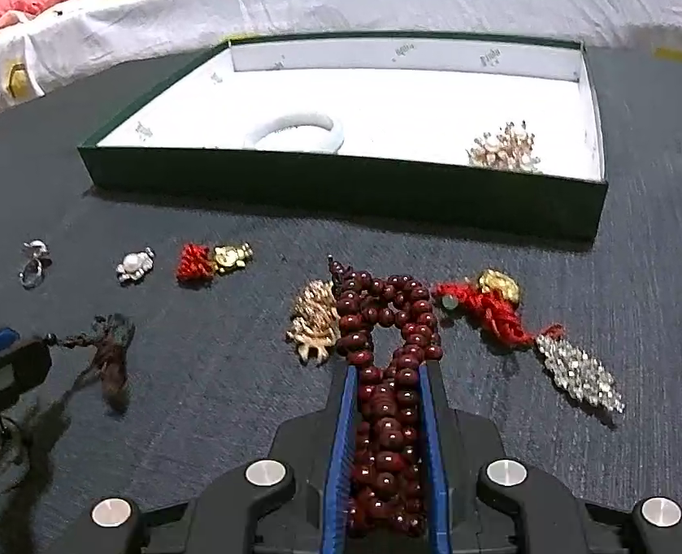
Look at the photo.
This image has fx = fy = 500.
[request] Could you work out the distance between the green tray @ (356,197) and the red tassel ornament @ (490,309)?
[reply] 0.097 m.
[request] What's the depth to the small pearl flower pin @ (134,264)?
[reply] 0.248 m.
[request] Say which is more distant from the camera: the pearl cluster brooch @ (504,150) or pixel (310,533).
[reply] The pearl cluster brooch @ (504,150).
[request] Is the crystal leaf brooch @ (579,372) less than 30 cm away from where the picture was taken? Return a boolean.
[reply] True
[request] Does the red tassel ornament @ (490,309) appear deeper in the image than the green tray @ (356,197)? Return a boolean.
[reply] False
